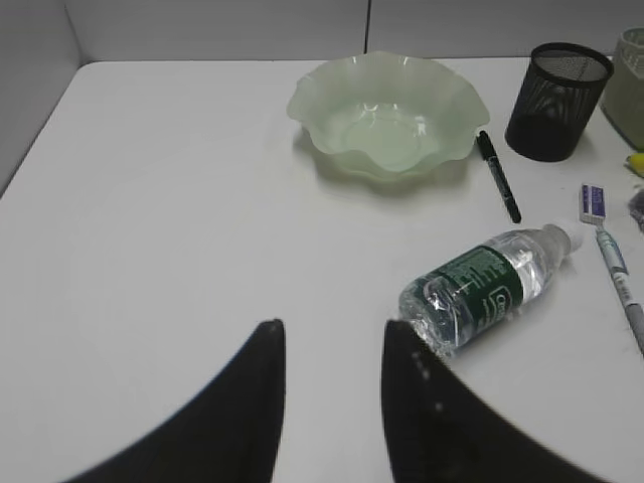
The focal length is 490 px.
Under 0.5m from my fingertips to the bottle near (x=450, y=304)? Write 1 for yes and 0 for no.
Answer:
1
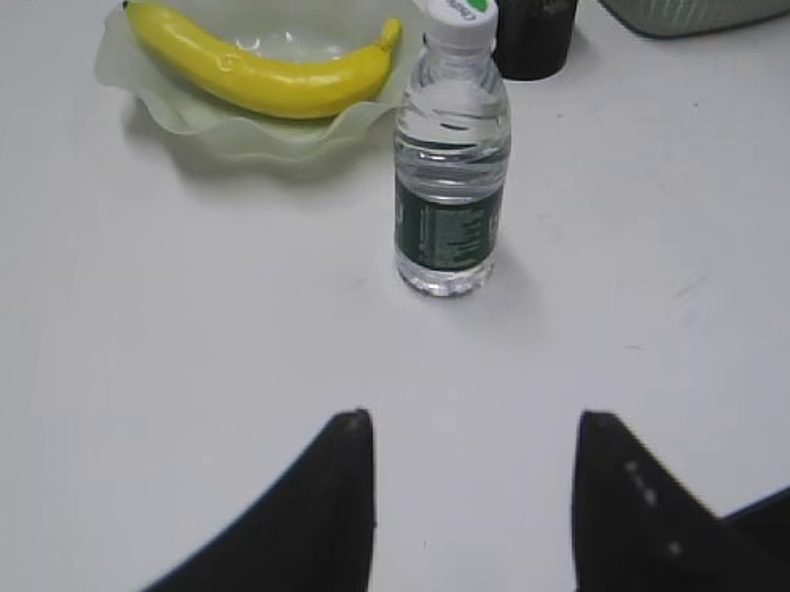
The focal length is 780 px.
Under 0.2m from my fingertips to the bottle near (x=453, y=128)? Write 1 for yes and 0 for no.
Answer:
0
